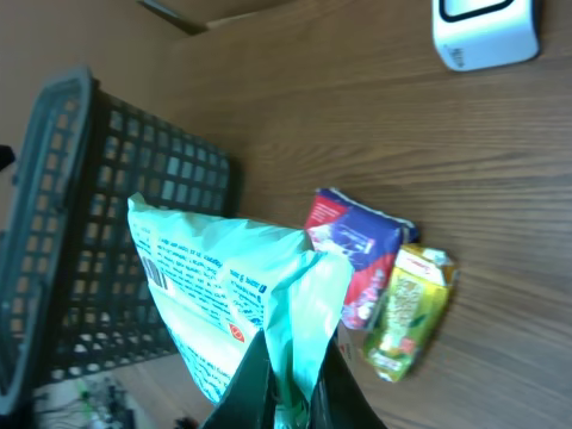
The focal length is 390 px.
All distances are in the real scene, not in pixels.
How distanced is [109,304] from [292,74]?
0.44 m

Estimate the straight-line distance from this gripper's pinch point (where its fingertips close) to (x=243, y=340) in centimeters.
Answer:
1.9

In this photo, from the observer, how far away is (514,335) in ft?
1.15

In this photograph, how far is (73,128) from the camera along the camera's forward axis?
65.8cm

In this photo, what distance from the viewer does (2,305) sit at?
64.7cm

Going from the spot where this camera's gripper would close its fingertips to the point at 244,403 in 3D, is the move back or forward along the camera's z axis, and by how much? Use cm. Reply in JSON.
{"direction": "back", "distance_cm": 3.3}

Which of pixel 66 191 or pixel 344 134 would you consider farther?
pixel 344 134

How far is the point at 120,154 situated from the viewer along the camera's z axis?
0.49 meters

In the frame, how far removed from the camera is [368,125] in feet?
1.67

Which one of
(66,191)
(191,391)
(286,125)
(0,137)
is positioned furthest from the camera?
(0,137)

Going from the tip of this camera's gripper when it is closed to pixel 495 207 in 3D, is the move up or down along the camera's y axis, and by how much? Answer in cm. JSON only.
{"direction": "up", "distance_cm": 4.1}

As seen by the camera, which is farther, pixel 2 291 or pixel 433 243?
pixel 2 291

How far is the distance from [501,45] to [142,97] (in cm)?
84.5

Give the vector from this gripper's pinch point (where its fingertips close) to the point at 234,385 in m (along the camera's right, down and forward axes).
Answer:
(-0.011, -0.005, -0.027)

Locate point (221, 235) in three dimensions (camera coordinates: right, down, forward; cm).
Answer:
(-1.9, 0.6, 11.6)

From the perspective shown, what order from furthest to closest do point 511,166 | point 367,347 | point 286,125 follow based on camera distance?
point 286,125 > point 367,347 > point 511,166

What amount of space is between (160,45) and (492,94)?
0.86 meters

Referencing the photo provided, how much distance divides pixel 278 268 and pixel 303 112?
0.54 meters

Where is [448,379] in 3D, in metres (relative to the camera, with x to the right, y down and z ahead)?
(0.164, 0.166, 0.384)

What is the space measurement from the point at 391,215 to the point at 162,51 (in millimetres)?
814

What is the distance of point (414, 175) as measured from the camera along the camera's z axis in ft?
1.48

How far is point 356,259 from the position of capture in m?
0.41

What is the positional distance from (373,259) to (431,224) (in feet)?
0.27

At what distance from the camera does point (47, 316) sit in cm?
44.8

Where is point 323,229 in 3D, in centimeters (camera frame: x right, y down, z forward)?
(4.4, 1.7, 45.1)

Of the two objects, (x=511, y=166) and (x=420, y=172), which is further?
(x=420, y=172)

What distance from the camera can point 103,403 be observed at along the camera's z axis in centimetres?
90.7
